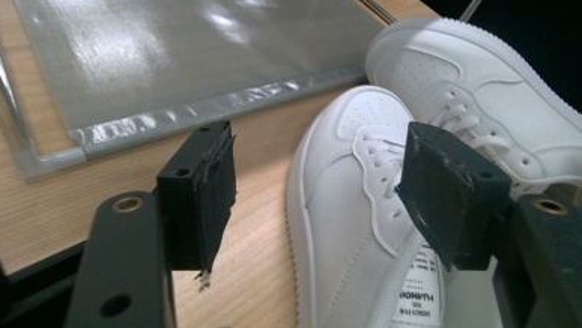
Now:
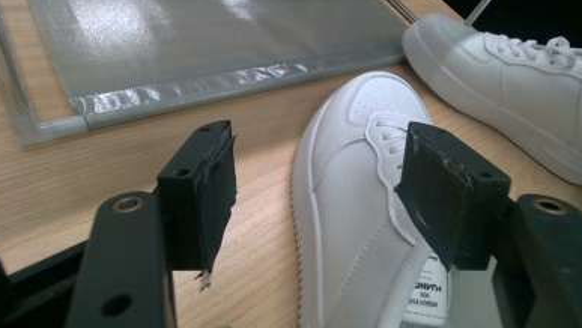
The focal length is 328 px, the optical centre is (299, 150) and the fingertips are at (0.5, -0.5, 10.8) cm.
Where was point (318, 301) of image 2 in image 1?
[312, 316]
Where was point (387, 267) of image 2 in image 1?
[371, 279]
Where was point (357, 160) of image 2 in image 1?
[344, 175]
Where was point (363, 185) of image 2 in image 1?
[350, 200]
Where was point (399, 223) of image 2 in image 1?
[381, 236]
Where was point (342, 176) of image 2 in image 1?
[330, 191]
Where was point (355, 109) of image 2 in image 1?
[343, 124]
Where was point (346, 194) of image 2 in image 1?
[334, 209]
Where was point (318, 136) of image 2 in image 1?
[309, 152]
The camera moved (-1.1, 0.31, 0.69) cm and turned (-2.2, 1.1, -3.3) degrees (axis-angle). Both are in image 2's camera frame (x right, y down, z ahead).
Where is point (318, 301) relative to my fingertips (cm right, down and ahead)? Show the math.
Same point in image 1: (312, 316)
Lens distortion: small
Corrected for the turn = (312, 316) rotated by (2.2, -1.1, 3.3) degrees = (296, 301)
Disparity in x = 296 − 318 = -22 px
Pixels from centre = 296 − 299 = -3 px
Depth = (focal length × move right − pixels from centre × move ahead) ÷ disparity = (328 × (-1.1) − (-3) × 0.69) ÷ (-22) = (-360.8 − (-2.07)) ÷ (-22) = -358.73 ÷ (-22) = 16.3 cm
Right of the camera = (x − centre x) × depth ÷ focal length = (318 − 299) × 16.3 ÷ 328 = 0.9 cm
Down from the camera = (y − centre y) × depth ÷ focal length = (301 − 150) × 16.3 ÷ 328 = 7.5 cm
From the fingertips = (right, down, depth) − fingertips = (0.9, 7.5, 16.3) − (0.5, -0.5, 10.8) = (0.4, 8.0, 5.5) cm
Would closing now pinch that exact spot? no
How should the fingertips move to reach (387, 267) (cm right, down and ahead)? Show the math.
Same point in image 1: (371, 279)
Lens distortion: small
Corrected for the turn = (371, 279) rotated by (2.2, -1.1, 3.3) degrees = (356, 268)
Disparity in x = 356 − 387 = -31 px
Pixels from centre = 356 − 299 = 57 px
Depth = (focal length × move right − pixels from centre × move ahead) ÷ disparity = (328 × (-1.1) − 57 × 0.69) ÷ (-31) = (-360.8 − 39.33) ÷ (-31) = -400.13 ÷ (-31) = 12.9 cm
Right of the camera = (x − centre x) × depth ÷ focal length = (387 − 299) × 12.9 ÷ 328 = 3.5 cm
Down from the camera = (y − centre y) × depth ÷ focal length = (267 − 150) × 12.9 ÷ 328 = 4.6 cm
From the fingertips = (right, down, depth) − fingertips = (3.5, 4.6, 12.9) − (0.5, -0.5, 10.8) = (3.0, 5.1, 2.1) cm
Would closing now pinch that exact spot? no
